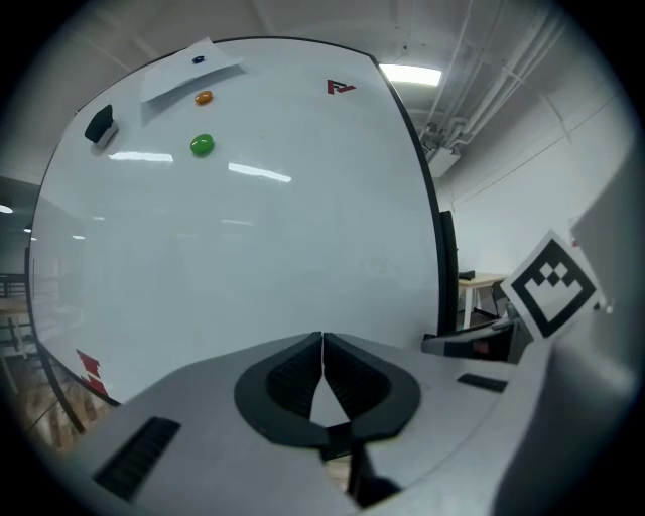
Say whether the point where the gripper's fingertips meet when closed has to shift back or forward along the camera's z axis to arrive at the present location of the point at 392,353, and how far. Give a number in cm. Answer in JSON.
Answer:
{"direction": "back", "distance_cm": 3.9}

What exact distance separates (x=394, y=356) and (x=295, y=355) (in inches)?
2.07

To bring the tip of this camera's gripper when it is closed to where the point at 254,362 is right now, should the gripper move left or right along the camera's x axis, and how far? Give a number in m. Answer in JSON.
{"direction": "left", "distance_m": 0.041}

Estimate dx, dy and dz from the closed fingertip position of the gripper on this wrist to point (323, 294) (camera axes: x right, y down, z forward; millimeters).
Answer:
(-8, -13, 52)

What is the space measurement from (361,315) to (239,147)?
9.99 inches

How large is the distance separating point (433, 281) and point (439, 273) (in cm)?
1.9

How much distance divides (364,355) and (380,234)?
0.487 ft

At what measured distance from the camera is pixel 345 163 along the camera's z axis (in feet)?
0.591

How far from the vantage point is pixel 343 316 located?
166mm

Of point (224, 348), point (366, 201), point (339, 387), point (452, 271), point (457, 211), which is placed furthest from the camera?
point (457, 211)

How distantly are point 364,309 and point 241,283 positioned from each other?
0.140m

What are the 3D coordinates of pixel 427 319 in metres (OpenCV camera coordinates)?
(0.162, 0.096, 0.198)

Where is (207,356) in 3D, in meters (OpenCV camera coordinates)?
(-0.128, 0.109, 0.126)

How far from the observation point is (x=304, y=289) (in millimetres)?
158

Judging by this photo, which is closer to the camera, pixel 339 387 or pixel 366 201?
pixel 339 387

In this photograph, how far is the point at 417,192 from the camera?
20.8cm

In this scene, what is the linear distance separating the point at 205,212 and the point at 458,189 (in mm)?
4333

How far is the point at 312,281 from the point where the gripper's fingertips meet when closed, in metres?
0.061

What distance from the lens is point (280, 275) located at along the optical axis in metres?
0.153

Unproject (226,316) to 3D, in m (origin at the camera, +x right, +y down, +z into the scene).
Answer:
(-0.100, 0.062, 0.136)

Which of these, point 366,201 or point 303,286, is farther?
point 366,201

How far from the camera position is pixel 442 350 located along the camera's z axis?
12.6 cm

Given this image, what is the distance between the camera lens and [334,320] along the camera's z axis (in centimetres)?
16.3

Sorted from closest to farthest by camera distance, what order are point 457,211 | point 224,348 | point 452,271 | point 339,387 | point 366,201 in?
point 339,387
point 224,348
point 366,201
point 452,271
point 457,211

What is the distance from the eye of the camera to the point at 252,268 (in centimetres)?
14.6

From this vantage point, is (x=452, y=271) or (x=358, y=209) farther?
(x=452, y=271)

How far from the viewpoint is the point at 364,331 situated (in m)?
0.171
